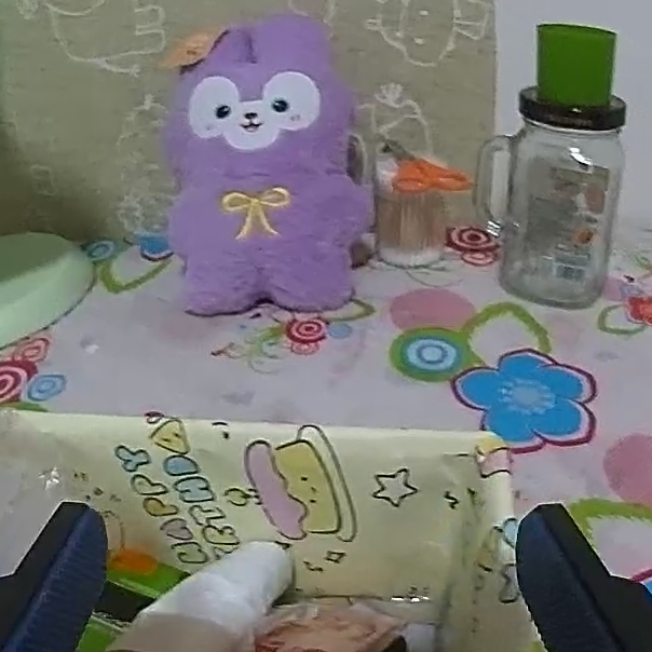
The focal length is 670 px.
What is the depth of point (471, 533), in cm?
19.0
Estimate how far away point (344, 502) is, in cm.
20.9
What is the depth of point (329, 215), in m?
0.434
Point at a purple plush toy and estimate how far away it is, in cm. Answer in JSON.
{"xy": [270, 217], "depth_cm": 42.4}
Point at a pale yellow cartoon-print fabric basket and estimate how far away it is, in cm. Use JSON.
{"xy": [390, 514], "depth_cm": 20.9}
